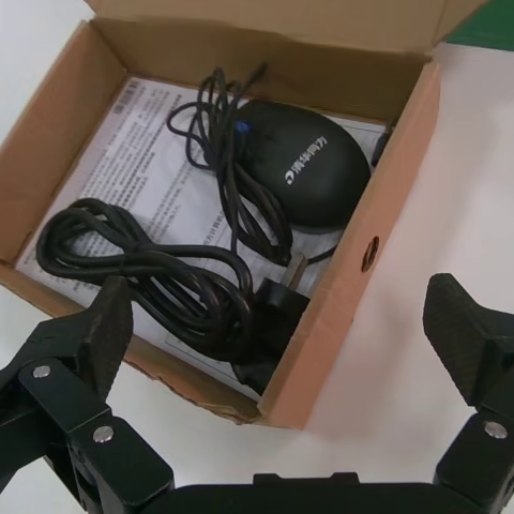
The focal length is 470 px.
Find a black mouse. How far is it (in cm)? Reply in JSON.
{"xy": [304, 160], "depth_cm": 22.8}
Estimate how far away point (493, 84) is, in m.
0.241
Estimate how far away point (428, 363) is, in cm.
21.3
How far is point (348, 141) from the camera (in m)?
0.231
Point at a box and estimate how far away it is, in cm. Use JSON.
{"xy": [342, 50], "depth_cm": 22.5}
